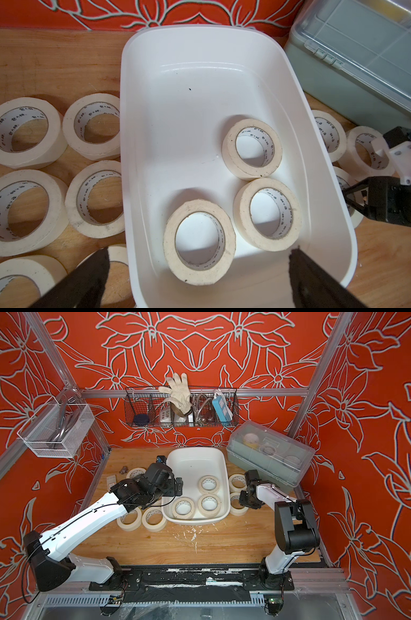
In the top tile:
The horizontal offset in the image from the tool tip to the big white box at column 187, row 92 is 1.9 centimeters left.
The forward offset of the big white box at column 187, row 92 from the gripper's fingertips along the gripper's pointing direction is 36.1 centimeters.
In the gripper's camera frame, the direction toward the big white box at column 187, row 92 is up.
